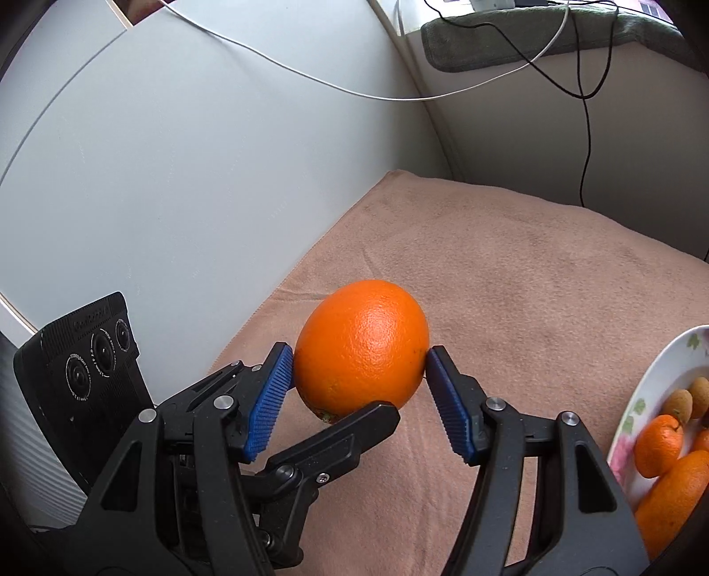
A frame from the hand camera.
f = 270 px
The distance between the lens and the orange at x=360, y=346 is 10.2 cm.
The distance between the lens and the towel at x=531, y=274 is 19.0 cm.
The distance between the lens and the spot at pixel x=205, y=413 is 6.5 cm.
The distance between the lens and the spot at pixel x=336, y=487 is 16.2 cm.
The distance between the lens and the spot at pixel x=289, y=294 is 32.5 cm.
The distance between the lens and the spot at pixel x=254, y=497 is 6.2 cm.
